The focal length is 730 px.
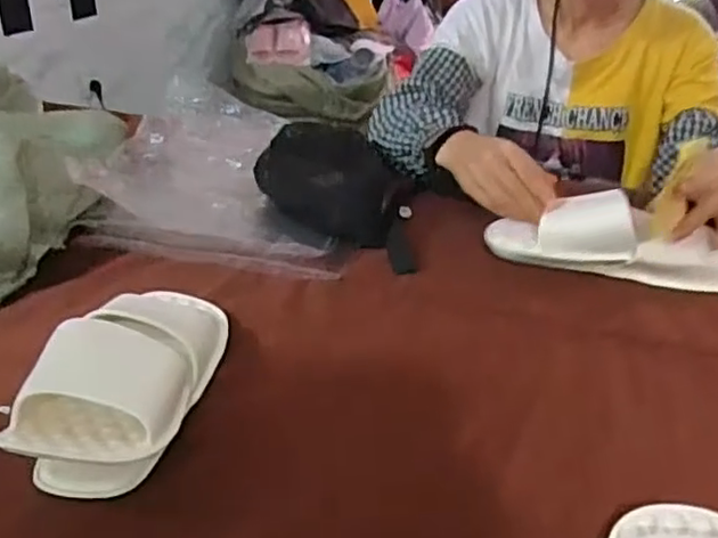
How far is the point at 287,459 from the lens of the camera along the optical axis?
50.9cm

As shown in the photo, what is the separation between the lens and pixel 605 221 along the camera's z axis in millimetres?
718

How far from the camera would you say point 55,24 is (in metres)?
1.954

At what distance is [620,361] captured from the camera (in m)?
0.610

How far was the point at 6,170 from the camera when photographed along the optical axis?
0.713m

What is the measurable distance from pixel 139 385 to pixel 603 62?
853 mm

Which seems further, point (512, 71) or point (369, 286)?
point (512, 71)

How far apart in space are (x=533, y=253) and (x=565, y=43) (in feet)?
1.540

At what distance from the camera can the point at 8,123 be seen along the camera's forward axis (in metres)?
0.863

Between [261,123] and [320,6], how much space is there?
1.841 m

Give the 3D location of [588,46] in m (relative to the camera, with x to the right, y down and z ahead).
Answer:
(0.330, -0.320, 1.054)

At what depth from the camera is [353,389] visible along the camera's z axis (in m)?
0.583

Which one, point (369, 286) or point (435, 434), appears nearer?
point (435, 434)

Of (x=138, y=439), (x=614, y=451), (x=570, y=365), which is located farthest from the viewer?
(x=570, y=365)

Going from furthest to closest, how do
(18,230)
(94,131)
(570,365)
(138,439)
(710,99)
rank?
(710,99) → (94,131) → (18,230) → (570,365) → (138,439)

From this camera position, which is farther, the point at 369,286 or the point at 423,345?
the point at 369,286

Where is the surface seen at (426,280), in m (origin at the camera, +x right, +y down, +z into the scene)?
(0.067, 0.012, 0.729)

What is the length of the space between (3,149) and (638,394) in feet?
2.073

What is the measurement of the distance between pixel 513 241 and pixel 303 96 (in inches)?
73.72

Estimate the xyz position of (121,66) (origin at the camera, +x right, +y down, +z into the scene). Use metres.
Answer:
(-0.708, -0.602, 2.186)

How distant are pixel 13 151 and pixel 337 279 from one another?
13.74 inches

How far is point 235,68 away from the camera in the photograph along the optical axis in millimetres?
2520

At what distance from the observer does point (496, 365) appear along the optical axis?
618 mm
